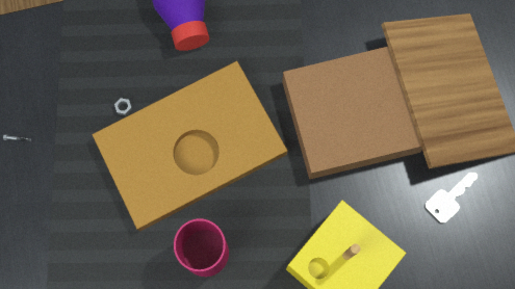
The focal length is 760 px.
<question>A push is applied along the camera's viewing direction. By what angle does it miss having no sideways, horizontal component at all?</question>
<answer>Approximately 13°</answer>
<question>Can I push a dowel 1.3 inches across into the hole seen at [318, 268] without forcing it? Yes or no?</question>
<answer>No</answer>
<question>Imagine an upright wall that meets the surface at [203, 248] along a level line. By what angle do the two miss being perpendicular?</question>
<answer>Approximately 0°</answer>
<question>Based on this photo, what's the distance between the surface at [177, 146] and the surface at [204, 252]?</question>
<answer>Approximately 3.5 inches</answer>
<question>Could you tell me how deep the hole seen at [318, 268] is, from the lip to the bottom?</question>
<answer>Approximately 0.3 inches</answer>
